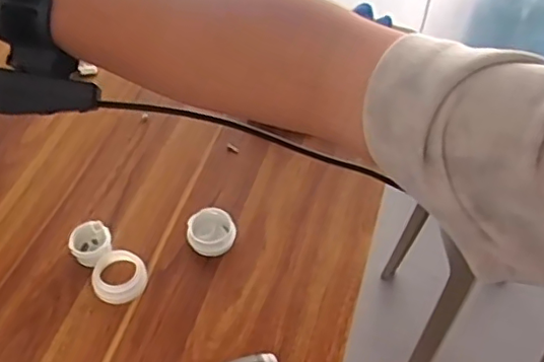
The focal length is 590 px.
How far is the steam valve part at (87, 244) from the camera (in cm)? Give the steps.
Edge pixels: (75, 259), (107, 227)
Actual size ≈ 3.9 cm
Size in pixels = √((107 - 75)² + (259 - 227)²) = 45 px
Depth = focal length · actual size / size in pixels = 590 · 3.9 / 45 = 51.1 cm
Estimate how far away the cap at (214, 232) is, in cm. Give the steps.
Edge pixels: (186, 232), (237, 232)
Actual size ≈ 4.5 cm
Size in pixels = 237 - 186 = 51 px
Depth = focal length · actual size / size in pixels = 590 · 4.5 / 51 = 52.1 cm
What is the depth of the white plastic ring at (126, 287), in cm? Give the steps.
Edge pixels: (91, 277), (148, 277)
Actual size ≈ 4.9 cm
Size in pixels = 148 - 91 = 57 px
Depth = focal length · actual size / size in pixels = 590 · 4.9 / 57 = 50.7 cm
